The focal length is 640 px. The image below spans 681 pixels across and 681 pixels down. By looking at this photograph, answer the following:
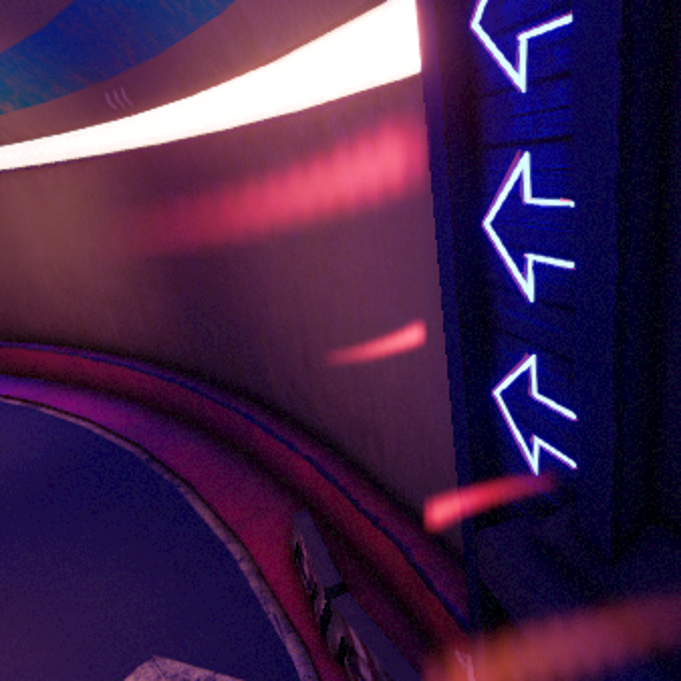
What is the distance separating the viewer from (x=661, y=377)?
352cm

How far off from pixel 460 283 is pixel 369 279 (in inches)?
175

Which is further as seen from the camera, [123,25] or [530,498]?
[123,25]

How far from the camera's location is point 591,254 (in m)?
3.54

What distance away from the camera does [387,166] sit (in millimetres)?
8545

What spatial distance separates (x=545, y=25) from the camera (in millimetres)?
3991

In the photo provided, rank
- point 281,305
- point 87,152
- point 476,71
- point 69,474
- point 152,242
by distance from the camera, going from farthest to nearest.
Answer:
point 87,152, point 152,242, point 69,474, point 281,305, point 476,71

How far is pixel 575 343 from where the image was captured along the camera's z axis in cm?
384

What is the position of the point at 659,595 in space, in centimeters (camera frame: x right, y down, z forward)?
(188, 150, 344)

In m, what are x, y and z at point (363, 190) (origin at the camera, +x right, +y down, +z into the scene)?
(0.39, -2.06, 9.36)

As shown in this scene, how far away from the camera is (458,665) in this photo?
8.06 m

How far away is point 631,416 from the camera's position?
359 centimetres

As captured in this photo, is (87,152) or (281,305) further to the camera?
(87,152)

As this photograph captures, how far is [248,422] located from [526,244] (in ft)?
40.3

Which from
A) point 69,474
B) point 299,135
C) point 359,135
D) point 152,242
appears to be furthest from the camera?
point 152,242

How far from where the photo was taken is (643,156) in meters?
3.24

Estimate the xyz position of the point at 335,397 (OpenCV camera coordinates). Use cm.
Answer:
(-3, 116, 1254)

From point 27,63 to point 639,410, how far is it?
19.8 meters

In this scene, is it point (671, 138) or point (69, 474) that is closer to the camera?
point (671, 138)

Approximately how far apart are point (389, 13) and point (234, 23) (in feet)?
12.5

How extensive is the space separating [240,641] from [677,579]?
8375mm

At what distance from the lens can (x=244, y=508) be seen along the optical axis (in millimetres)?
14177

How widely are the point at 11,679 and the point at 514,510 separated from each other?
8964 millimetres
